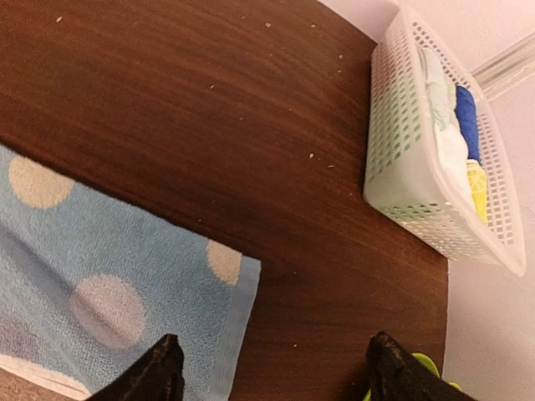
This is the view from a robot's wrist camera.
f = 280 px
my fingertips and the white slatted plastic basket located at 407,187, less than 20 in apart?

Yes.

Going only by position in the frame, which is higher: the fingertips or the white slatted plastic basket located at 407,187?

The white slatted plastic basket located at 407,187.

